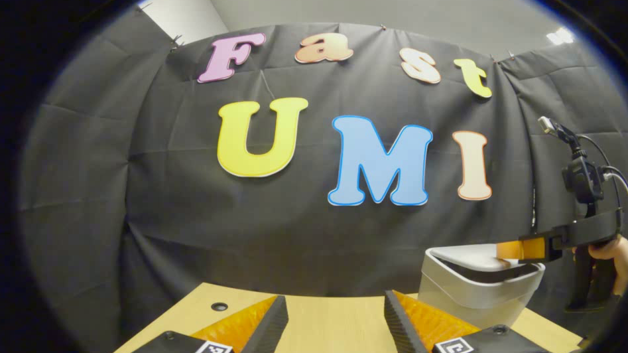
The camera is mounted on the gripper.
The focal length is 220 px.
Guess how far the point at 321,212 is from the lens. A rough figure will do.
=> Around 540 millimetres
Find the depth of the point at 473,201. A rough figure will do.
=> Around 514 millimetres
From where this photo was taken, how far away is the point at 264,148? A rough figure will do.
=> Around 564 millimetres
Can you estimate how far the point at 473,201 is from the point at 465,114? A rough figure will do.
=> Around 321 millimetres
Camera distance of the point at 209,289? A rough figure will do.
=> Around 534 millimetres
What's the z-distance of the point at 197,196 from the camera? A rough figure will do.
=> Around 564 millimetres
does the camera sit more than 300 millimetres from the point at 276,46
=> Yes
